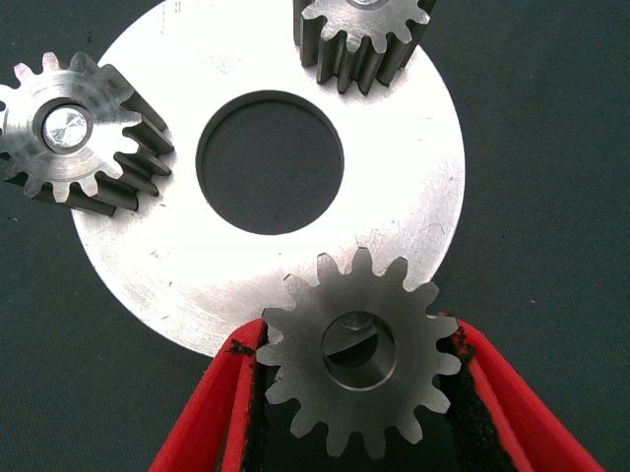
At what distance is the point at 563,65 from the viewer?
151 mm

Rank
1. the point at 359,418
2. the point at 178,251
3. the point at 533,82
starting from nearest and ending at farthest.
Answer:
the point at 359,418 < the point at 178,251 < the point at 533,82

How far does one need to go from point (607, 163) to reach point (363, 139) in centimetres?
9.9

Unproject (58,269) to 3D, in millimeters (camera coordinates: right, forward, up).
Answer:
(-93, 133, -14)

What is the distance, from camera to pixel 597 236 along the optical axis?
14.5 cm

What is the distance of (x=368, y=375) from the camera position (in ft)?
0.277

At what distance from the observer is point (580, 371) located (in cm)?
14.1

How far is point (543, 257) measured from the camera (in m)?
0.143

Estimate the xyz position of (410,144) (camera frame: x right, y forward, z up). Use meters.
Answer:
(0.032, 0.136, 0.031)

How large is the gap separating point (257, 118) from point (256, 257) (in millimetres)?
52

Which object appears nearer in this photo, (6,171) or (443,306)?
(6,171)

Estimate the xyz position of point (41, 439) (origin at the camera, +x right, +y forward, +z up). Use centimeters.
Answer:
(-9.6, 12.9, -7.1)

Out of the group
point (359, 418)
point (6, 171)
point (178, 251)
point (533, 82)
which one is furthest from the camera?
point (533, 82)

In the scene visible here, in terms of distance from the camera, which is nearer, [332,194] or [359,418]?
[359,418]

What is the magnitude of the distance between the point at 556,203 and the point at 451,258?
48 millimetres

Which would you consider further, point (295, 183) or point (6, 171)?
point (295, 183)

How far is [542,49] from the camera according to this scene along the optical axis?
0.495 ft

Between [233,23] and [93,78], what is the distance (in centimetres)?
5.4

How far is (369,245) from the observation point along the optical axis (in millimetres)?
133

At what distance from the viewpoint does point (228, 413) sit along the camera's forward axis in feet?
0.252

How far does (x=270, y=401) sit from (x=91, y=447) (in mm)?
97

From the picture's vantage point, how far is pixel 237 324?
0.128 m

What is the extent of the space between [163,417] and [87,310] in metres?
0.046
